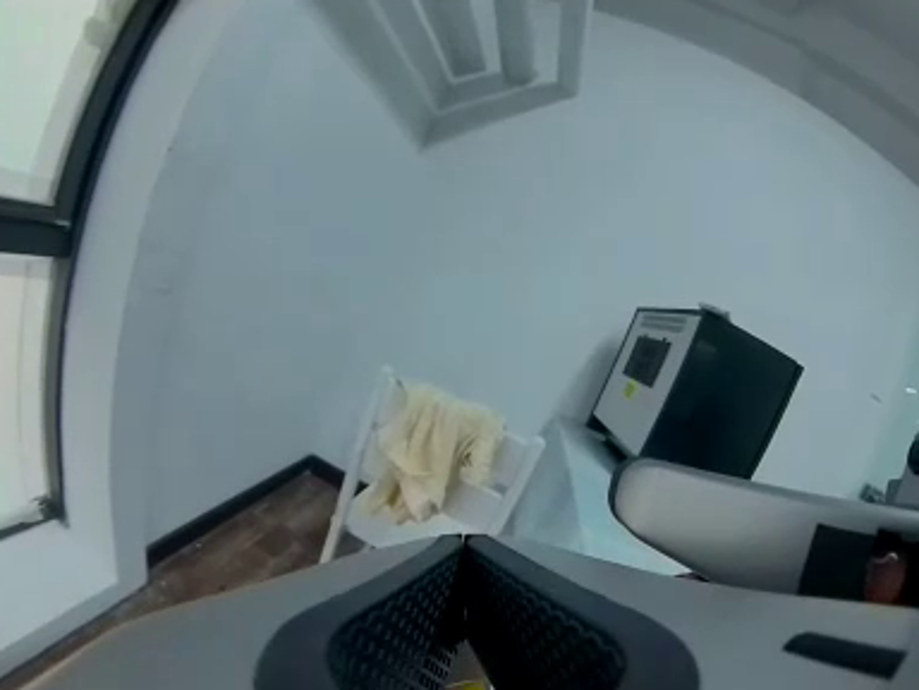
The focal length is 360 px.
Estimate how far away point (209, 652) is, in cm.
4.6
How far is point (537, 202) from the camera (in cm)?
135.4
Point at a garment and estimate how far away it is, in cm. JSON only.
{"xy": [441, 439], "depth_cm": 64.7}
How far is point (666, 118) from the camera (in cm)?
121.7
